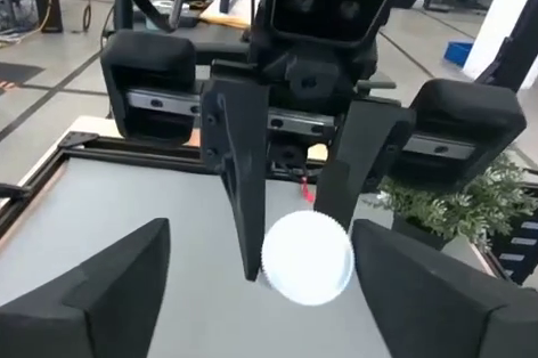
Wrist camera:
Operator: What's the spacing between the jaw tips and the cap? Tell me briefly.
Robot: Around 1.4 cm, I'd say.
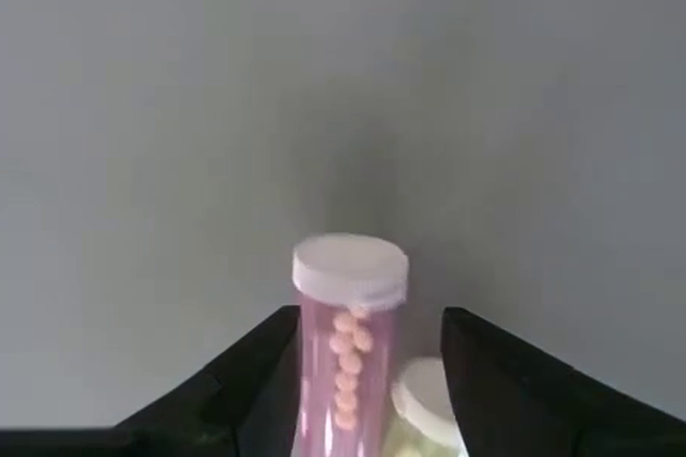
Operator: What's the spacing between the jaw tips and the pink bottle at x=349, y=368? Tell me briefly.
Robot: Around 1.5 cm, I'd say.
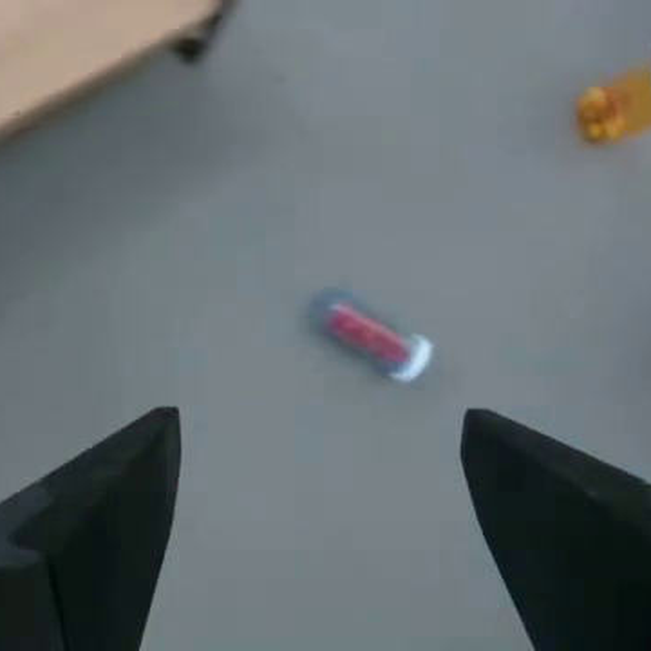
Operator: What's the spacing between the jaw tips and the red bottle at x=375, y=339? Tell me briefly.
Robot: Around 20.8 cm, I'd say.
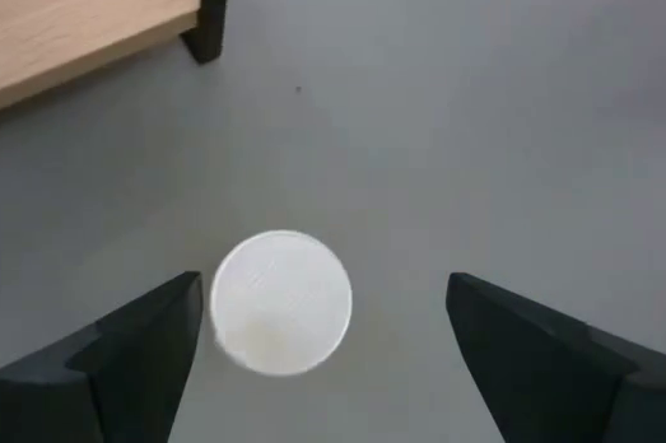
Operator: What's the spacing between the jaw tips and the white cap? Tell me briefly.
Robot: Around 2.9 cm, I'd say.
